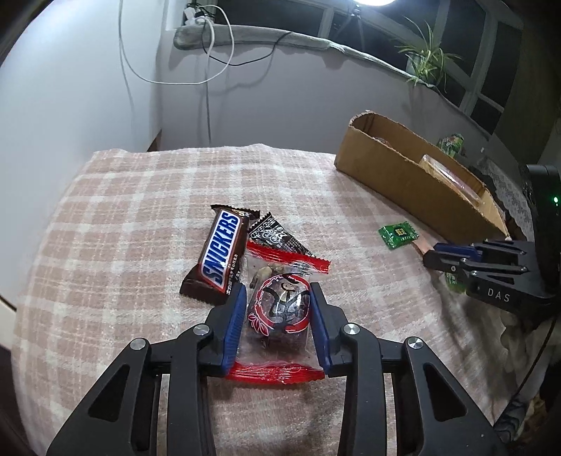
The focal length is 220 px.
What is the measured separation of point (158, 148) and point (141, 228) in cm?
58.2

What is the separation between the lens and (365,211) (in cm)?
21.1

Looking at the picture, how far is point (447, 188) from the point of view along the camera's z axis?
0.565 ft

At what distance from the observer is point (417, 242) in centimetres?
19.5

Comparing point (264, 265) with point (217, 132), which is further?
point (217, 132)

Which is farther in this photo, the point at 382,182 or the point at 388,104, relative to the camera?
the point at 388,104

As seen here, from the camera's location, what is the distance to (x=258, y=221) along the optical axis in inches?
6.33

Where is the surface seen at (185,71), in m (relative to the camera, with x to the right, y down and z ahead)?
(-0.249, -0.442, 0.428)

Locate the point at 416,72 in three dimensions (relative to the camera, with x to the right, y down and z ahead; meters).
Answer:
(0.445, -0.514, 0.432)

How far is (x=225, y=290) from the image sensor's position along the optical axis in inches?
4.76

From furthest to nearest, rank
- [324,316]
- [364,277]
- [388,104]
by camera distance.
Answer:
[388,104]
[364,277]
[324,316]

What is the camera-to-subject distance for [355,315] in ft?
0.44

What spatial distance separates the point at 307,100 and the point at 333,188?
484 millimetres

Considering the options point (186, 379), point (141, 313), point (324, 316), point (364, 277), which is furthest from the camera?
point (364, 277)

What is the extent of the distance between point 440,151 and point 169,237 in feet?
1.35

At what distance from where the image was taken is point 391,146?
12.79 inches

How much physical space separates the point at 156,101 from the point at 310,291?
2.028 ft

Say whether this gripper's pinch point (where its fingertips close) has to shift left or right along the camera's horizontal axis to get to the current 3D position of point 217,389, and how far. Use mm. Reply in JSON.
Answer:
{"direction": "left", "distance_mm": 31}

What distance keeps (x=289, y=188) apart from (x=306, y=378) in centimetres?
17.0

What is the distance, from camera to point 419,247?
19.1 cm

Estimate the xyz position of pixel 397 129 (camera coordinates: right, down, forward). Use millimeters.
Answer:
(210, -180, 302)

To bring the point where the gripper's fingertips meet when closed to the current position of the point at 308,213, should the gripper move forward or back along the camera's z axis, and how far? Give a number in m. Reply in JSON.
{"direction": "forward", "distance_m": 0.063}

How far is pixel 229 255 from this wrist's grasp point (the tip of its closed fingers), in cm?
3.6

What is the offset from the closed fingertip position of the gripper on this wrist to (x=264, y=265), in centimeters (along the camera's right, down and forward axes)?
(-0.7, -1.6, -0.5)

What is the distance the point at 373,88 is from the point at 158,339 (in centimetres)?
79.0

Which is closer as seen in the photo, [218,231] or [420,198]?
[218,231]

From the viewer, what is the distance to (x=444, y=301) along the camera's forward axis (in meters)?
0.15
